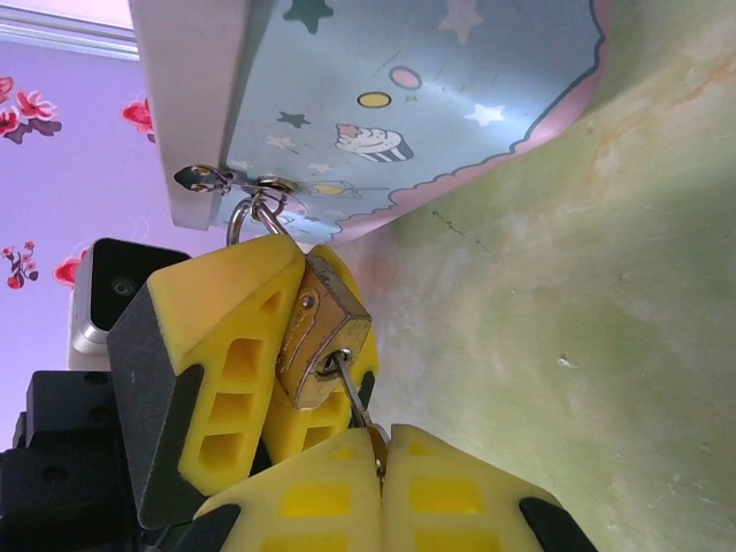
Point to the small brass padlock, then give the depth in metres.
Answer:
(326, 334), 0.102 metres

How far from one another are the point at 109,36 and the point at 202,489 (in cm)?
85.0

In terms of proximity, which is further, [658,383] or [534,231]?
[534,231]

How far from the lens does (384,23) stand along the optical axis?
0.212ft

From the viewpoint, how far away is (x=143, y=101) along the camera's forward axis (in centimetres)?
73.7

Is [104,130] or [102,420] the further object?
[104,130]

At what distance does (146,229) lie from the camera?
2.310 ft

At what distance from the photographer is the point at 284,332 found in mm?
111

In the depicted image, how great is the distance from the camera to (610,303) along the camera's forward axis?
9.7 centimetres

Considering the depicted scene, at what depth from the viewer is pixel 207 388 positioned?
100mm

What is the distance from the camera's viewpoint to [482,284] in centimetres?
14.2

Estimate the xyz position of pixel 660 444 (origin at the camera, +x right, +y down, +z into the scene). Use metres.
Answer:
(0.056, 0.033, 0.086)

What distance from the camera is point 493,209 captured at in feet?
0.447

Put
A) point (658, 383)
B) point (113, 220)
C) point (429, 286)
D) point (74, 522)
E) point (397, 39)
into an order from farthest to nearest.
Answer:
point (113, 220), point (429, 286), point (74, 522), point (658, 383), point (397, 39)

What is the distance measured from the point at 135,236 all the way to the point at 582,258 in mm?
728

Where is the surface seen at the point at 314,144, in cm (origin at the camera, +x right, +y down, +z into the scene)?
(-1.3, -3.0, 10.0)

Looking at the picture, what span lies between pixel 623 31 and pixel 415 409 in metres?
0.144

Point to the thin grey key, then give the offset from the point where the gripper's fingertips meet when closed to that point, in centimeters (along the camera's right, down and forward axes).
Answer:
(354, 397), offset (-0.6, -0.6, 2.0)

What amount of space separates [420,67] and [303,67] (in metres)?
0.019
